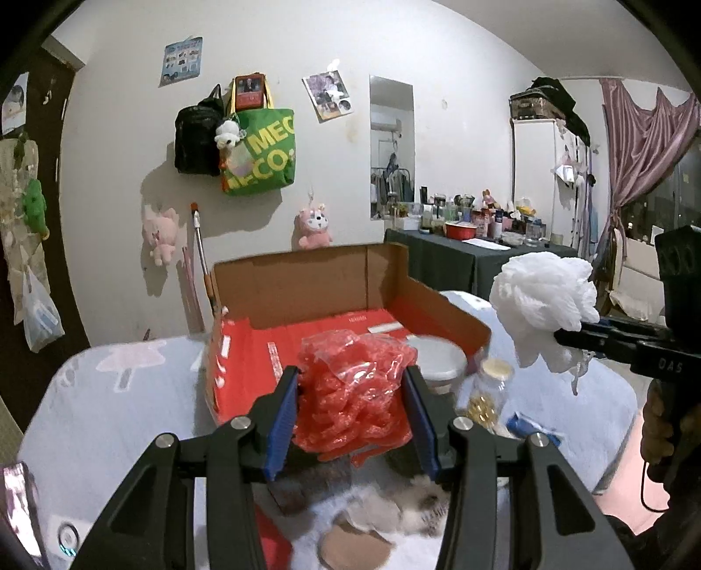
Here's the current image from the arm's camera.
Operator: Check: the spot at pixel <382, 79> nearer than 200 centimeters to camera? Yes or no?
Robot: yes
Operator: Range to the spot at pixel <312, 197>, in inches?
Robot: 49.8 inches
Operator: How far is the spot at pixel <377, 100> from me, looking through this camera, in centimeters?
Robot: 116.7 centimeters
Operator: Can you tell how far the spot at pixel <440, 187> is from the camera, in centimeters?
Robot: 152.4 centimeters
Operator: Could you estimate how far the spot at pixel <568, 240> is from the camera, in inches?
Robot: 62.7 inches
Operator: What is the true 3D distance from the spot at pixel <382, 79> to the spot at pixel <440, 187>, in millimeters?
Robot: 774 millimeters
